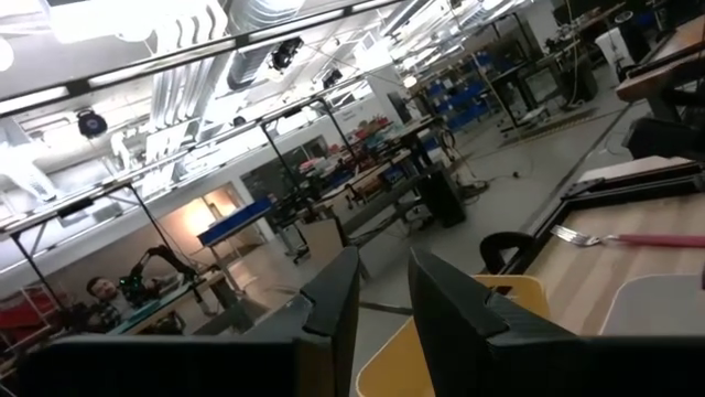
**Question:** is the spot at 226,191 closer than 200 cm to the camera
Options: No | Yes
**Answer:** No

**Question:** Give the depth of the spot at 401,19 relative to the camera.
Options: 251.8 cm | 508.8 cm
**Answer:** 508.8 cm

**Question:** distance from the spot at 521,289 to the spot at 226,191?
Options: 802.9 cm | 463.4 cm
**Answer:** 463.4 cm

